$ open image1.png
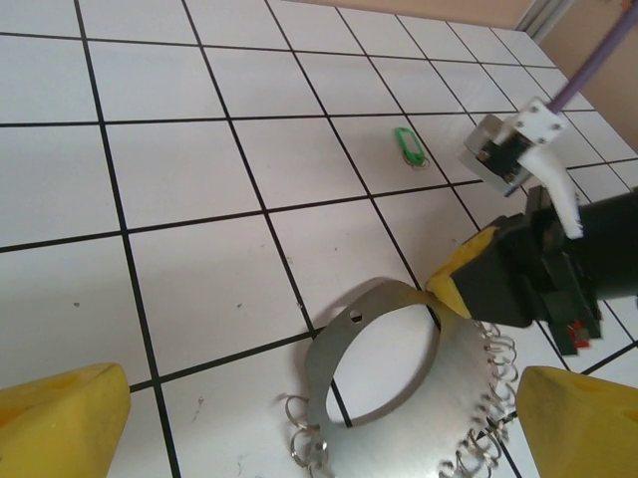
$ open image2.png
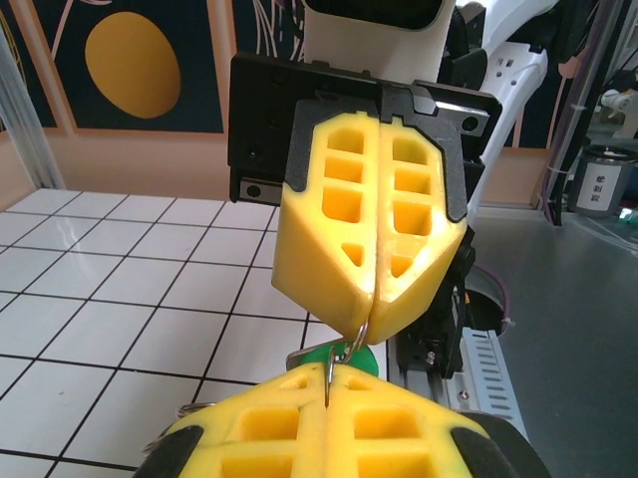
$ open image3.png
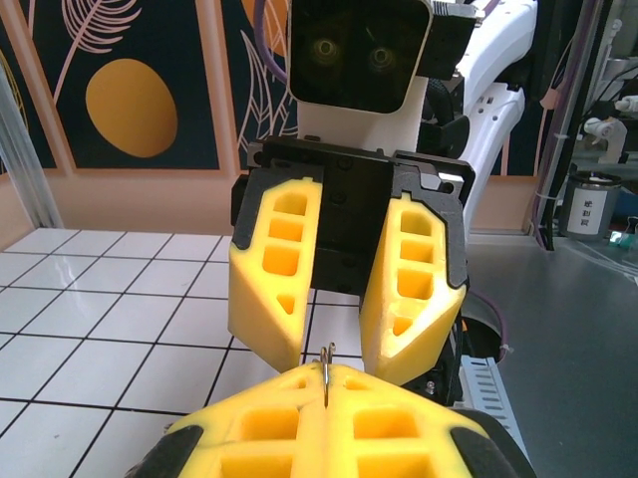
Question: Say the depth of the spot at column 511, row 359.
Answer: 481mm.

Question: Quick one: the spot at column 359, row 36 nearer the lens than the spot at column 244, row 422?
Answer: Nope.

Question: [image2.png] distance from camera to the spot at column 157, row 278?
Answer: 566mm.

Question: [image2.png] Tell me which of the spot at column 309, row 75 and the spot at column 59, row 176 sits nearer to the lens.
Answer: The spot at column 309, row 75.

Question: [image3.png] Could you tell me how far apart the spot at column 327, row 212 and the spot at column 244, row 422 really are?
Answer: 108mm.

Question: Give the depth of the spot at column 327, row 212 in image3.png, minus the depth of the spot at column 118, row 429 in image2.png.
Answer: -211mm.

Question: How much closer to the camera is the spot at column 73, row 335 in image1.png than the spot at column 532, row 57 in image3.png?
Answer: 188mm.

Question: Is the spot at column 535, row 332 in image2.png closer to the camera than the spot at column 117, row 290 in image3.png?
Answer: Yep.

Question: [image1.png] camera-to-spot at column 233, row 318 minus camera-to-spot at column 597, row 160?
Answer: -275mm.

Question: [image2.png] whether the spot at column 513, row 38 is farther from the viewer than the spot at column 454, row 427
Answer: Yep.

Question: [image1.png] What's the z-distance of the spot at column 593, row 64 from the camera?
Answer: 181mm.

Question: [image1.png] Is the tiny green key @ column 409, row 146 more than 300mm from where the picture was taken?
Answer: Yep.

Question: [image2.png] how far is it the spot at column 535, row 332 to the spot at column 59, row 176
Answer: 942mm.

